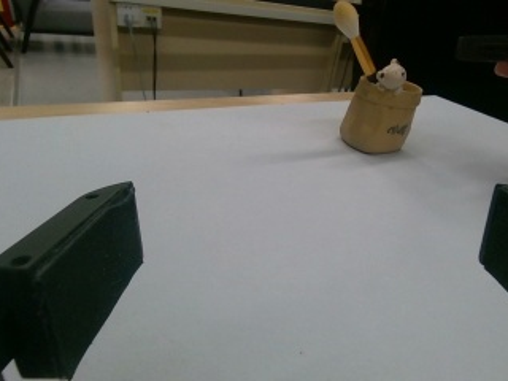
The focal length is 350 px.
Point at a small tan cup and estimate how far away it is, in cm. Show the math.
Location: (380, 110)
Edges: (366, 151), (388, 90)
Size in pixels = √((388 − 366)² + (151 − 90)²) = 65 px
True size ≈ 7.2 cm
Distance = focal length × true size / size in pixels = 350 × 7.2 / 65 = 38.8 cm
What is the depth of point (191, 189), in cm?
29.2
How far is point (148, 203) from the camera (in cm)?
26.7
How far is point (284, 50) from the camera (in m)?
1.847
